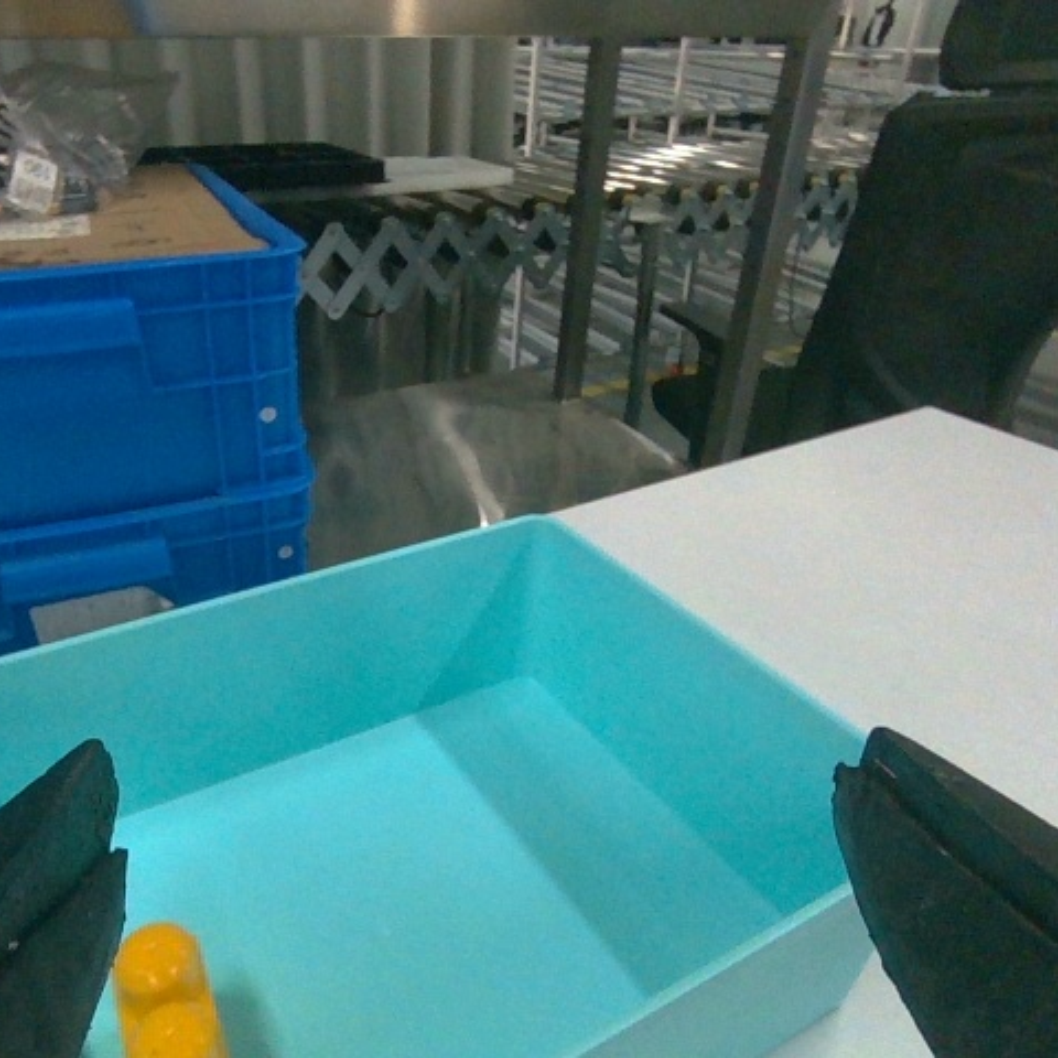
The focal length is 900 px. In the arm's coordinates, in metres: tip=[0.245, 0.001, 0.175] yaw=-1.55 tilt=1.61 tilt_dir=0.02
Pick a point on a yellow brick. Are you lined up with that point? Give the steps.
Yellow brick: at (166, 992)
Where the gripper would land if lowered vertically: below the image
Offset right in the image ≈ -0.088 m
Offset up in the image ≈ 0.105 m
Image right, in the arm's axes = (cos(yaw), sin(yaw)) = (cos(-1.55), sin(-1.55)) = (0.021, -1.000)
Image up, in the arm's axes = (-sin(yaw), cos(yaw)) = (1.000, 0.021)
Move = offset right · image right + offset up · image up = -0.088 · (0.021, -1.000) + 0.105 · (1.000, 0.021) = (0.103, 0.090) m
New position = tip + move = (0.245, 0.001) + (0.103, 0.090) = (0.348, 0.091) m
Distance to move = √(0.103² + 0.090²) = 0.137 m
Lined up (within 0.02 m)? 0.137 ≥ 0.02, so no
